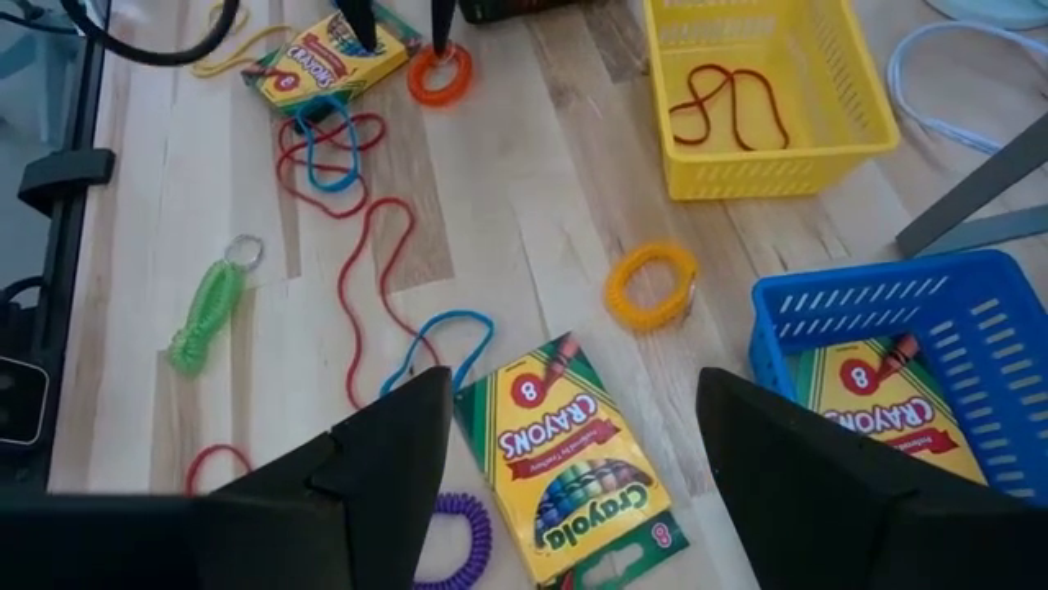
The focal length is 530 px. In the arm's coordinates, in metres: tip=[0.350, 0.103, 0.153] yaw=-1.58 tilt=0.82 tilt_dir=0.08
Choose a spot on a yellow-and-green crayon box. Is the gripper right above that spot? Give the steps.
Yellow-and-green crayon box: at (580, 490)
Going straight down, the gripper lands at: (575, 483)
Offset right in the picture: about 0.002 m
Offset up in the picture: about -0.003 m
Picture right, in the arm's axes = (cos(yaw), sin(yaw)) = (cos(-1.58), sin(-1.58)) = (-0.009, -1.000)
Picture up, in the arm's axes = (-sin(yaw), cos(yaw)) = (1.000, -0.009)
Move = offset right * picture right + offset up * picture up = 0.002 * (-0.009, -1.000) + (-0.003) * (1.000, -0.009) = (-0.003, -0.002) m
Goal = tip + move = (0.350, 0.103) + (-0.003, -0.002) = (0.347, 0.101) m
Distance to move = sqrt((-0.003)^2 + (-0.002)^2) = 0.004 m
Lined up (within 0.02 m)? 0.004 < 0.02, so yes
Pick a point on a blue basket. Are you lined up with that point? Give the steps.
Blue basket: at (958, 300)
Going straight down, the gripper lands at: (575, 483)
Offset right in the picture: about 0.179 m
Offset up in the picture: about 0.075 m
Picture right, in the arm's axes = (cos(yaw), sin(yaw)) = (cos(-1.58), sin(-1.58)) = (-0.009, -1.000)
Picture up, in the arm's axes = (-sin(yaw), cos(yaw)) = (1.000, -0.009)
Move = offset right * picture right + offset up * picture up = 0.179 * (-0.009, -1.000) + 0.075 * (1.000, -0.009) = (0.073, -0.180) m
Goal = tip + move = (0.350, 0.103) + (0.073, -0.180) = (0.423, -0.077) m
Distance to move = sqrt(0.073^2 + (-0.180)^2) = 0.194 m
Lined up (within 0.02 m)? 0.194 >= 0.02, so no
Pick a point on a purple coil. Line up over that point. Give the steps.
Purple coil: at (456, 505)
Going straight down, the gripper lands at: (575, 483)
Offset right in the picture: about -0.057 m
Offset up in the picture: about -0.009 m
Picture right, in the arm's axes = (cos(yaw), sin(yaw)) = (cos(-1.58), sin(-1.58)) = (-0.009, -1.000)
Picture up, in the arm's axes = (-sin(yaw), cos(yaw)) = (1.000, -0.009)
Move = offset right * picture right + offset up * picture up = -0.057 * (-0.009, -1.000) + (-0.009) * (1.000, -0.009) = (-0.008, 0.057) m
Goal = tip + move = (0.350, 0.103) + (-0.008, 0.057) = (0.342, 0.160) m
Distance to move = sqrt((-0.008)^2 + 0.057^2) = 0.058 m
Already lined up (within 0.02 m)? 0.058 >= 0.02, so no
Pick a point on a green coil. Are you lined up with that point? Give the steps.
Green coil: at (220, 289)
Going straight down, the gripper lands at: (575, 483)
Offset right in the picture: about -0.204 m
Offset up in the picture: about 0.109 m
Picture right, in the arm's axes = (cos(yaw), sin(yaw)) = (cos(-1.58), sin(-1.58)) = (-0.009, -1.000)
Picture up, in the arm's axes = (-sin(yaw), cos(yaw)) = (1.000, -0.009)
Move = offset right * picture right + offset up * picture up = -0.204 * (-0.009, -1.000) + 0.109 * (1.000, -0.009) = (0.111, 0.203) m
Goal = tip + move = (0.350, 0.103) + (0.111, 0.203) = (0.461, 0.306) m
Distance to move = sqrt(0.111^2 + 0.203^2) = 0.231 m
Lined up (within 0.02 m)? 0.231 >= 0.02, so no
